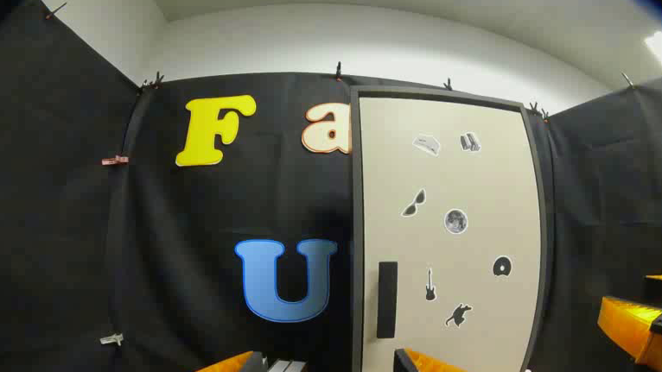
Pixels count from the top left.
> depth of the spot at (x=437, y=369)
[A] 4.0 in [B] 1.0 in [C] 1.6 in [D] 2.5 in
[A] 4.0 in
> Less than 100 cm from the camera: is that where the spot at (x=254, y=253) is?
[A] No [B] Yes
[B] Yes
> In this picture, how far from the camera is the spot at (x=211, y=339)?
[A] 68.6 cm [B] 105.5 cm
[A] 68.6 cm
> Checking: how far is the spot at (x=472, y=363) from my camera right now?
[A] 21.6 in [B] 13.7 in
[B] 13.7 in
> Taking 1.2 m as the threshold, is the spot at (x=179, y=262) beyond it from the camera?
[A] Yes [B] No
[B] No
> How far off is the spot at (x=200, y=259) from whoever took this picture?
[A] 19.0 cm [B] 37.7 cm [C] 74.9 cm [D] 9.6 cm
[C] 74.9 cm
